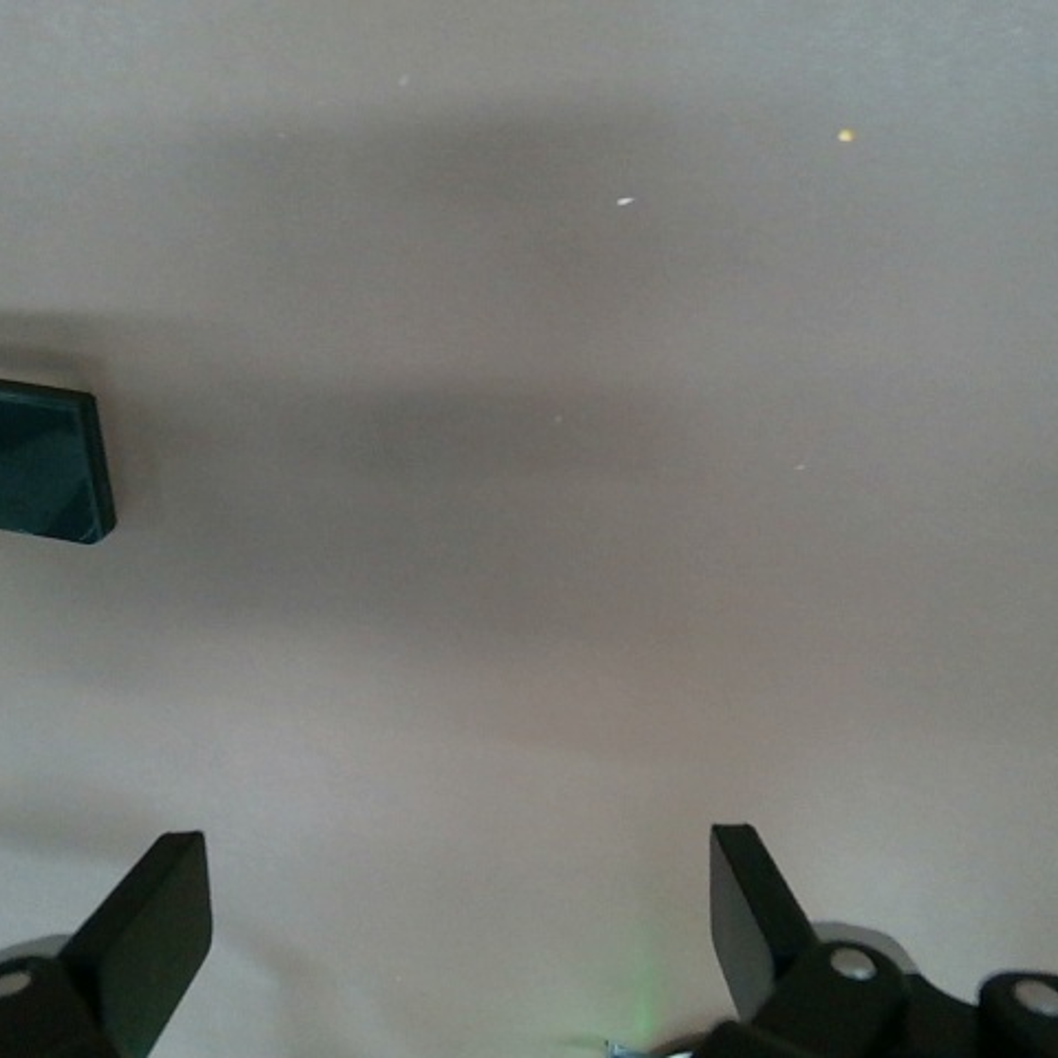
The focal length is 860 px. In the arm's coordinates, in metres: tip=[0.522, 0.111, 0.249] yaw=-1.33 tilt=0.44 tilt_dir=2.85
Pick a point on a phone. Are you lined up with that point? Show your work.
Phone: pixel (31, 461)
Where the gripper would land: (617, 404)
Error right in the image ≈ -0.302 m
Error up in the image ≈ -0.045 m
Image right, in the arm's axes = (cos(yaw), sin(yaw)) = (cos(-1.33), sin(-1.33)) = (0.238, -0.971)
Image up, in the arm's axes = (-sin(yaw), cos(yaw)) = (0.971, 0.238)
Move = error right × image right + error up × image up = -0.302 × (0.238, -0.971) + (-0.045) × (0.971, 0.238) = (-0.116, 0.283) m
Goal = tip + move = (0.522, 0.111) + (-0.116, 0.283) = (0.406, 0.394) m
Distance to move = √((-0.116)² + 0.283²) = 0.306 m
Lined up (within 0.02 m)? 0.306 ≥ 0.02, so no
